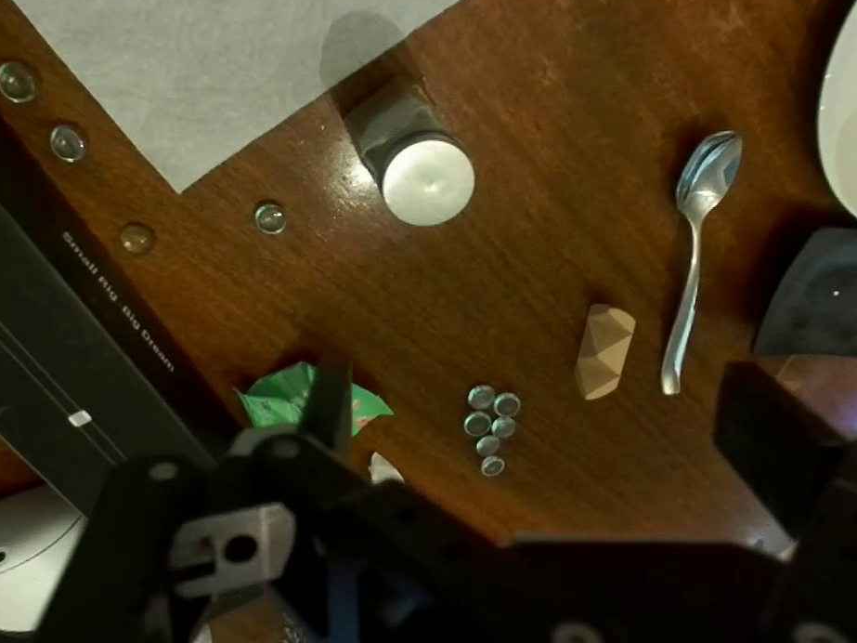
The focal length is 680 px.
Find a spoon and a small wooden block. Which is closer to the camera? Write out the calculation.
Spoon: pixel (713, 165), depth ≈ 42.3 cm
Small wooden block: pixel (609, 330), depth ≈ 47.4 cm
Compare the depths: 42.3 < 47.4
Closer to the camera: spoon
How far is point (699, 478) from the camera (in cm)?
59.3
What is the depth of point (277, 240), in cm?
41.3
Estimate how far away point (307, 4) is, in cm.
35.3
